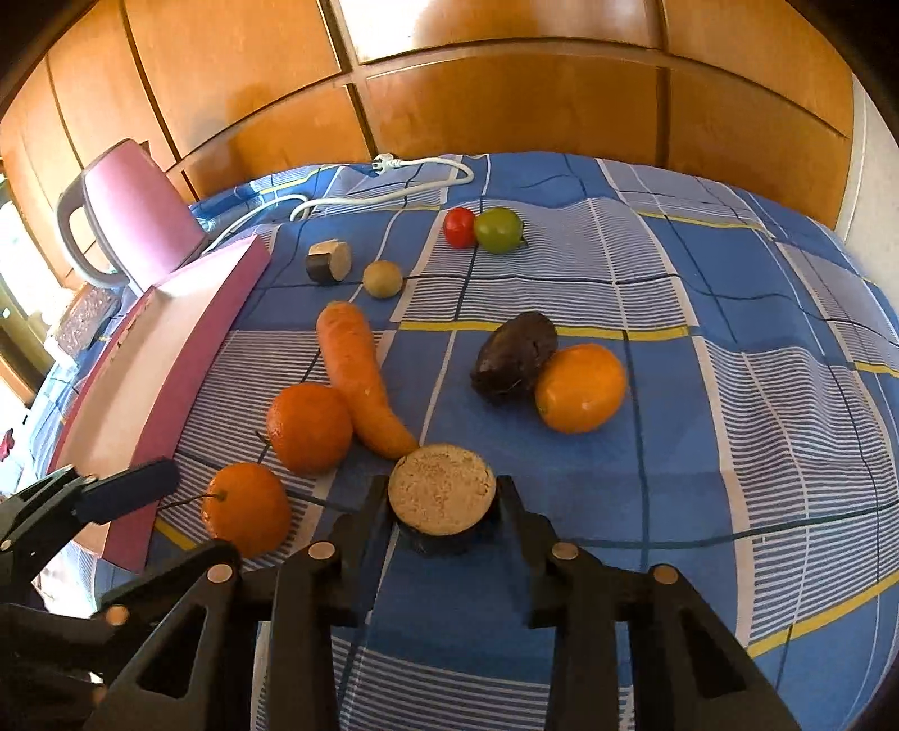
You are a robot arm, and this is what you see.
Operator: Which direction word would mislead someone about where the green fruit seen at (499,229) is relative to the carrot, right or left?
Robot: left
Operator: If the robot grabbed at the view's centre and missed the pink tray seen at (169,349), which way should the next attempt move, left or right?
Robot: left
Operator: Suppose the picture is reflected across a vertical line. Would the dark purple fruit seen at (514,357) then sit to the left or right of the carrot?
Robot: left
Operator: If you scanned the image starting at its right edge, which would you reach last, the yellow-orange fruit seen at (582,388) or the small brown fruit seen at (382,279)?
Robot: the small brown fruit
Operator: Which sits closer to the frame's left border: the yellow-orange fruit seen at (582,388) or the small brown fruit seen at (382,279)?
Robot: the small brown fruit
